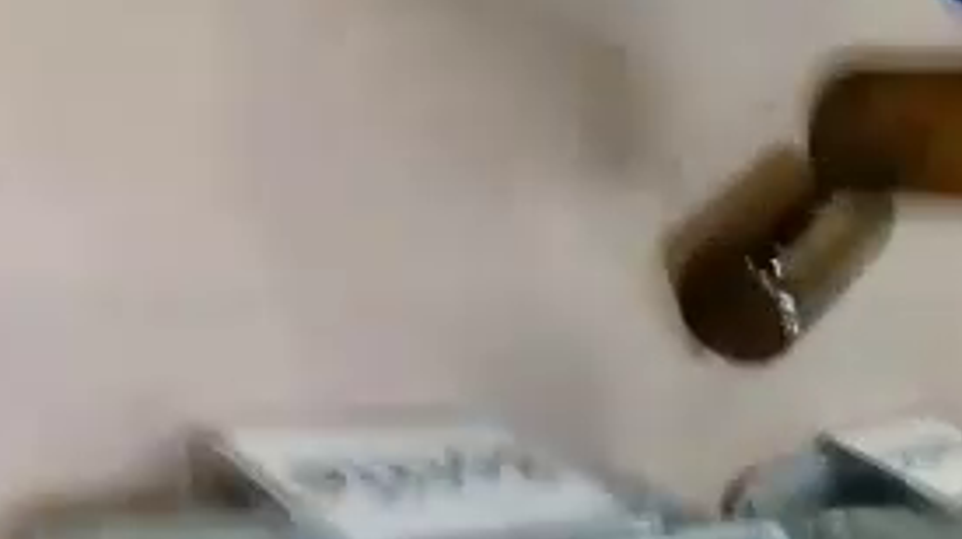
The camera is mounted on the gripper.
Would you mind estimating how wide the brown bottle near (774, 250) is? [centimetres]
Answer:
Close to 8.3 cm.
